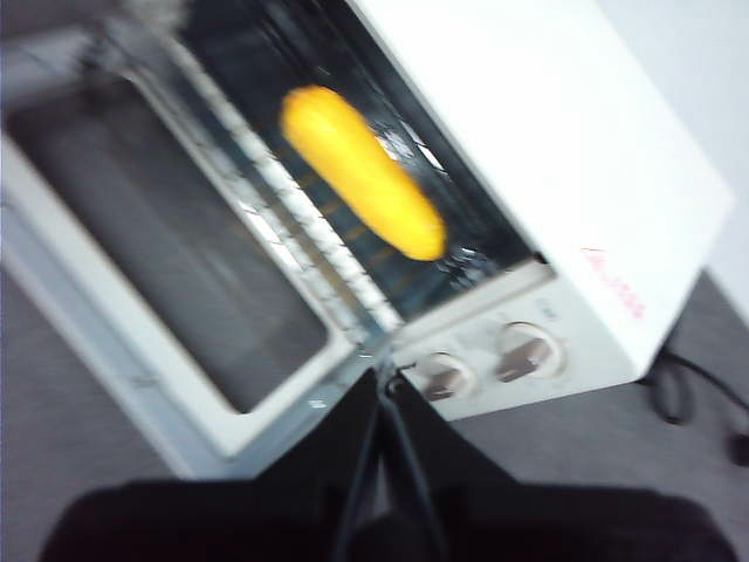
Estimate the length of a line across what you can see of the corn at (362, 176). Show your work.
Physical size ≈ 4.2 cm
Opposite edges: (340, 197), (387, 154)
Size in pixels = √((387 − 340)² + (197 − 154)²) = 64 px
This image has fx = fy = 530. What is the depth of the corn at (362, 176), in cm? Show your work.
Depth = focal length × physical size / size in pixels = 530 × 4.2 / 64 = 34.8 cm
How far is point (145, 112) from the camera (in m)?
0.392
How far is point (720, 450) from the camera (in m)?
0.619
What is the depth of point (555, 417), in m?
0.508
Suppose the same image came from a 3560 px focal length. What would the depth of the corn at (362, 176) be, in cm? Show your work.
Depth = focal length × physical size / size in pixels = 3560 × 4.2 / 64 = 233.6 cm
